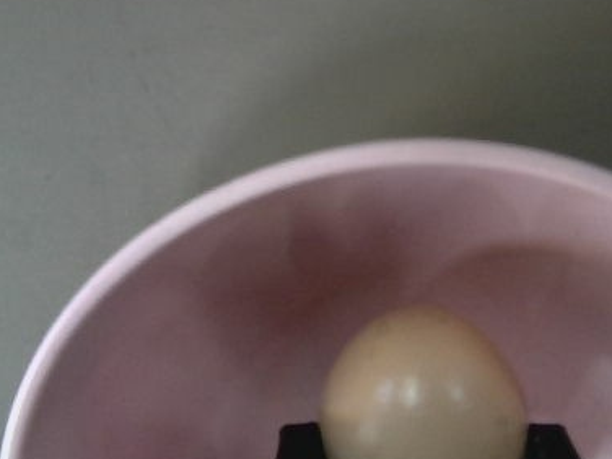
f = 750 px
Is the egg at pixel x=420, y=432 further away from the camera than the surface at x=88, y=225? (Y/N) N
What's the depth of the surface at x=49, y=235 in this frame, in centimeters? Around 17.0 cm.
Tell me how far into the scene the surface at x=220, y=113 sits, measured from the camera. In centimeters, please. About 15.6 cm from the camera.
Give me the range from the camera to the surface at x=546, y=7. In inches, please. About 5.7 in from the camera.
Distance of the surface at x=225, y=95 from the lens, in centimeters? Close to 15.5 cm.
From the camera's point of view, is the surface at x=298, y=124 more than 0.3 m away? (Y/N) N
